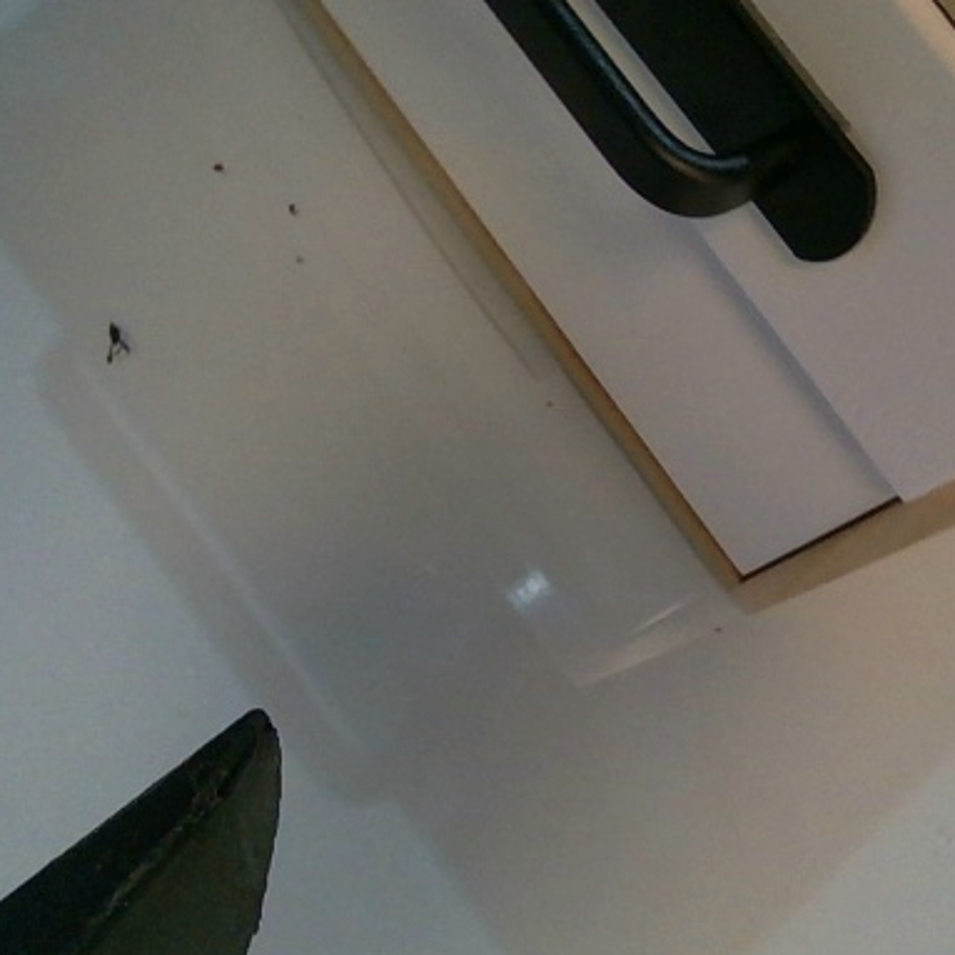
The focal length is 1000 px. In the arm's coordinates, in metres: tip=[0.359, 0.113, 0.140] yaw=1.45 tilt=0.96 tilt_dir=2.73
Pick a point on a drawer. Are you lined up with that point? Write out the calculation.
Drawer: pixel (801, 395)
Going straight down, the gripper lands at: (341, 863)
Gap right in the picture ≈ 0.082 m
Gap up in the picture ≈ 0.109 m
Picture right, in the arm's axes = (cos(yaw), sin(yaw)) = (cos(1.45), sin(1.45)) = (0.121, 0.993)
Picture up, in the arm's axes = (-sin(yaw), cos(yaw)) = (-0.993, 0.121)
Move = gap right × picture right + gap up × picture up = 0.082 × (0.121, 0.993) + 0.109 × (-0.993, 0.121) = (-0.098, 0.095) m
New position = tip + move = (0.359, 0.113) + (-0.098, 0.095) = (0.261, 0.208) m
Length of the move = √((-0.098)² + 0.095²) = 0.136 m
Lined up (within 0.02 m)? 0.136 ≥ 0.02, so no
